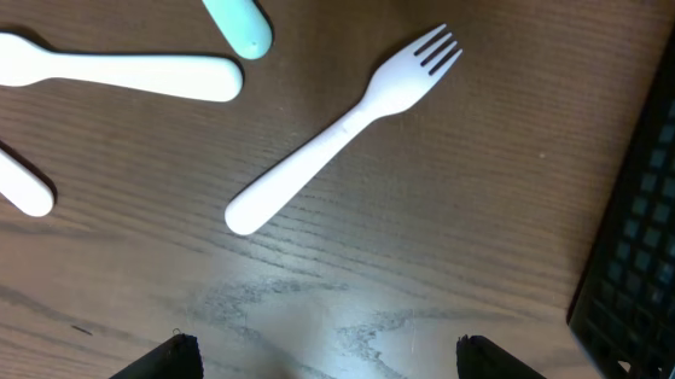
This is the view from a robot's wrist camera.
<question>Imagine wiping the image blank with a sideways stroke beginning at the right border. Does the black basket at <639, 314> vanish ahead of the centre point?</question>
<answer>Yes</answer>
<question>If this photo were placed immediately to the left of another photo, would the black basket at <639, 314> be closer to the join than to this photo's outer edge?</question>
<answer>Yes</answer>
